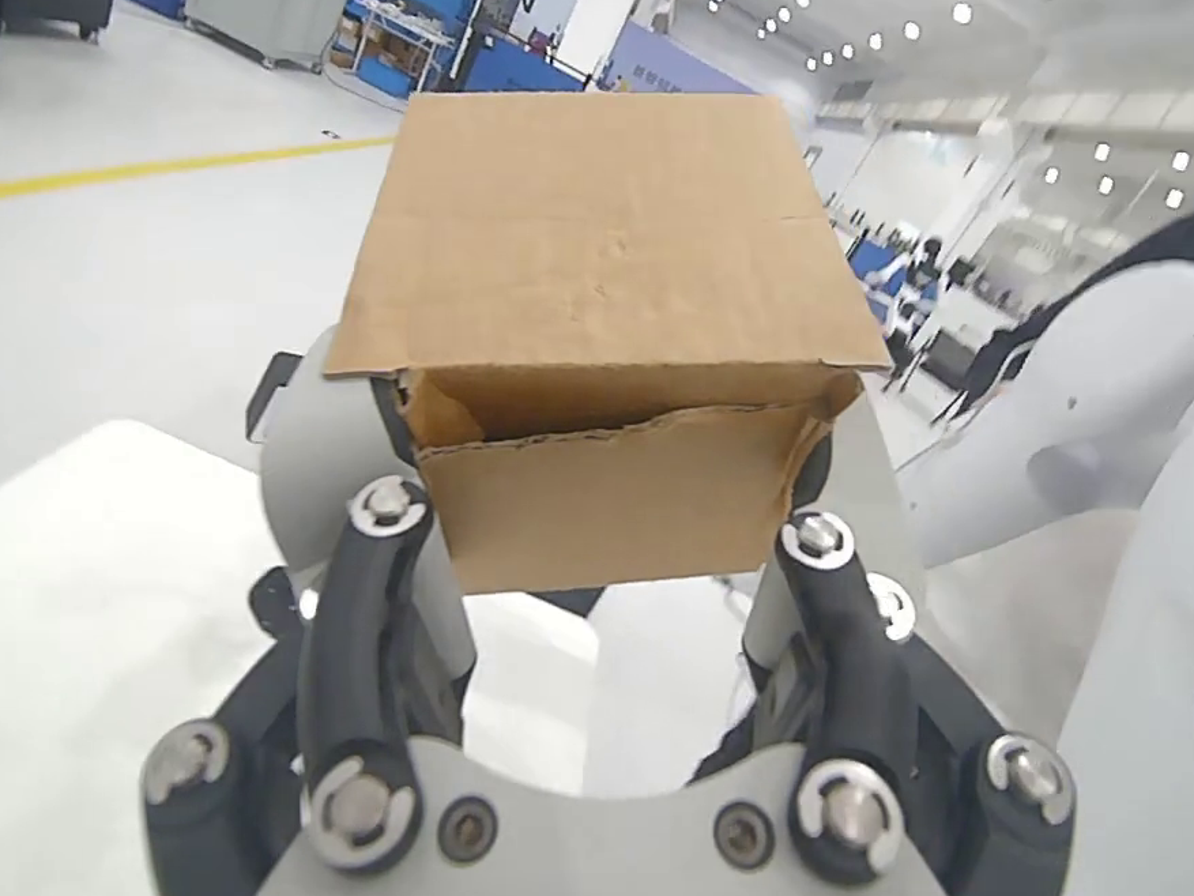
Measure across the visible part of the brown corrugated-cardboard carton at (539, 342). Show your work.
Actual span ~ 8.5 cm
Opposite edges: (328, 347), (880, 334)
Span in the image = sqrt((880 - 328)**2 + (347 - 334)**2) = 552 px
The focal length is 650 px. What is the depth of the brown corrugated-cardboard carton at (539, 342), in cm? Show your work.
Distance from the camera = focal length * actual span / span in the image = 650 * 8.5 / 552 = 10.0 cm
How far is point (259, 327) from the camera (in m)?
2.199
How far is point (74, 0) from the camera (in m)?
3.564
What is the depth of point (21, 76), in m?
2.973
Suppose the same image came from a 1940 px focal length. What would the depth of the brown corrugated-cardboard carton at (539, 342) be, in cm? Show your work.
Distance from the camera = focal length * actual span / span in the image = 1940 * 8.5 / 552 = 29.9 cm
